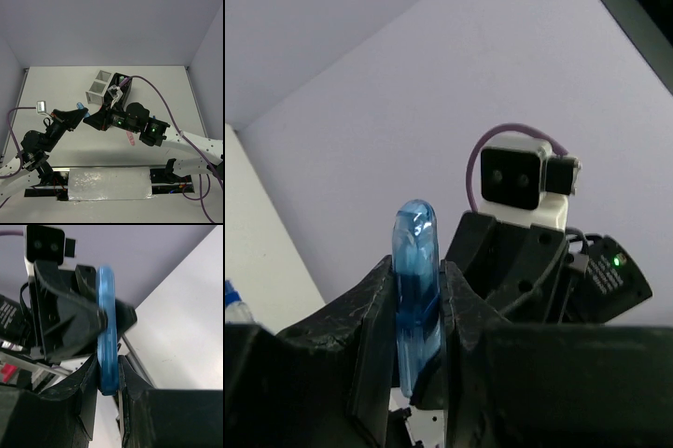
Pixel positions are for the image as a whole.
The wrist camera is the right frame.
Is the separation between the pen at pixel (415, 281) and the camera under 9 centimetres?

nope

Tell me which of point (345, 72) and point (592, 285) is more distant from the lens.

Given point (345, 72) and point (592, 285), the farther one from the lens is point (345, 72).

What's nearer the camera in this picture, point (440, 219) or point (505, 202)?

Of point (505, 202) and point (440, 219), the one nearer the lens is point (505, 202).

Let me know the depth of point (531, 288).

The camera depth at point (531, 288) is 18.8 centimetres.

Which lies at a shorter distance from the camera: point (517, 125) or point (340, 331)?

Of point (517, 125) and point (340, 331), the shallower in depth is point (340, 331).

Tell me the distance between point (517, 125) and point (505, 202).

The estimated distance from point (505, 202) to point (517, 125) is 60.9 centimetres.

